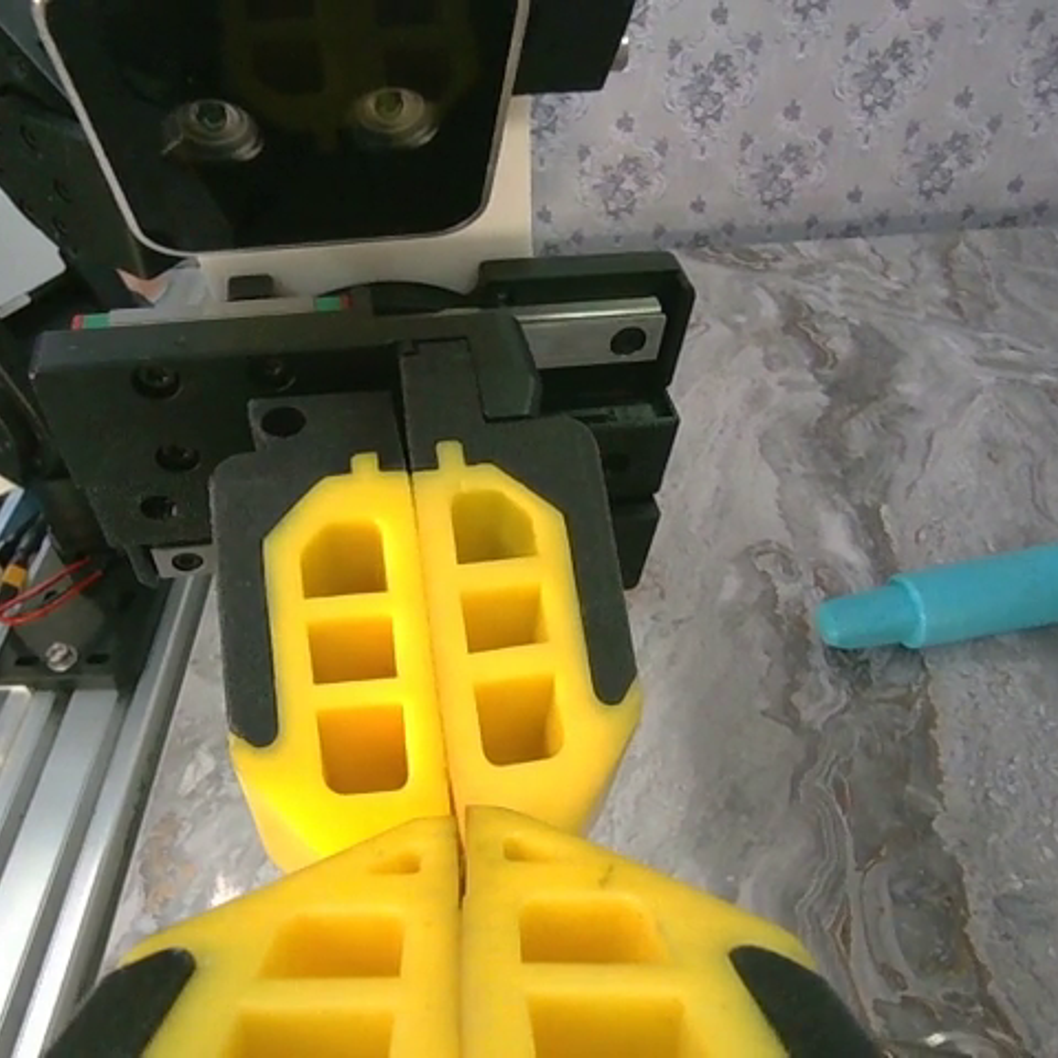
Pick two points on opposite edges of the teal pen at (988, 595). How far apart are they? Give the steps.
Physical span: about 3.1 cm
Edge pixels: (982, 559), (996, 632)
Apparent span = sqrt((996 - 982)^2 + (632 - 559)^2) = 74 px
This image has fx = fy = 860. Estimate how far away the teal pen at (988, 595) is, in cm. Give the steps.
Distance = focal length * physical span / apparent span = 860 * 3.1 / 74 = 36.0 cm
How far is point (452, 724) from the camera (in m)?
0.10
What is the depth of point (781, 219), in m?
0.66
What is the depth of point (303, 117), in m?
0.09
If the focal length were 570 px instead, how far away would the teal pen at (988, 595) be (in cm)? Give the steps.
Distance = focal length * physical span / apparent span = 570 * 3.1 / 74 = 23.9 cm
